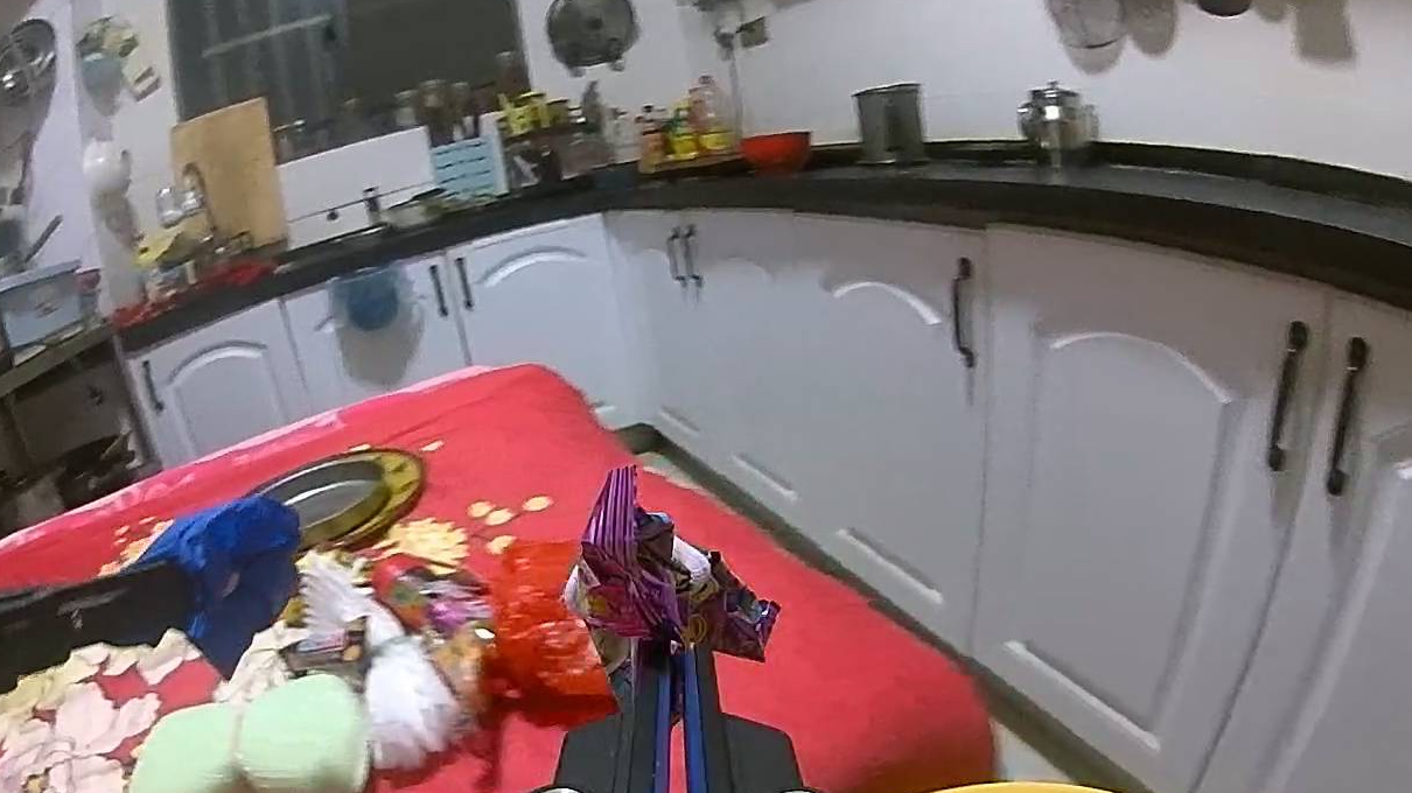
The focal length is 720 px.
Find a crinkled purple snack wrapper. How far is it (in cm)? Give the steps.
Location: (637, 584)
Edge pixels: (618, 636), (700, 552)
Size in pixels = √((700 - 618)² + (636 - 552)²) = 117 px
Actual size ≈ 2.1 cm
Depth = focal length · actual size / size in pixels = 720 · 2.1 / 117 = 12.9 cm
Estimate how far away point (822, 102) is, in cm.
159.8
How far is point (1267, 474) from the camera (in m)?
0.449
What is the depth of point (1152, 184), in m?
0.551
